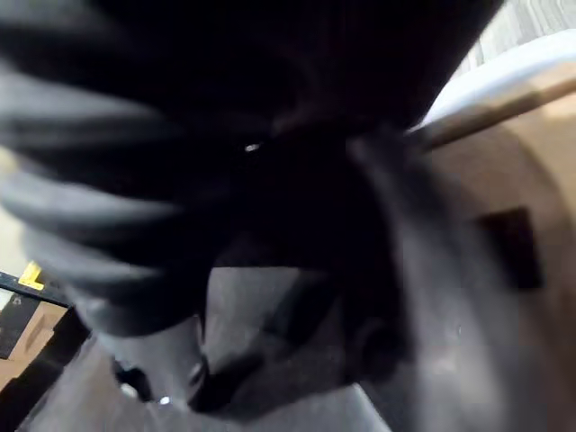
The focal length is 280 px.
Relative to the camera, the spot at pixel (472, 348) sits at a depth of 3.1 in.
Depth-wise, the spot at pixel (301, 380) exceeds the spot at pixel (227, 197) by 1.2 in.
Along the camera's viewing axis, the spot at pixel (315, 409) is 3.6 in out.
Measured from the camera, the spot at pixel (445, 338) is 3.3 in away.
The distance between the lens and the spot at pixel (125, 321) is 3.1 in.
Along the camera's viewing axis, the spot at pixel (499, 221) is 3.5 in out.
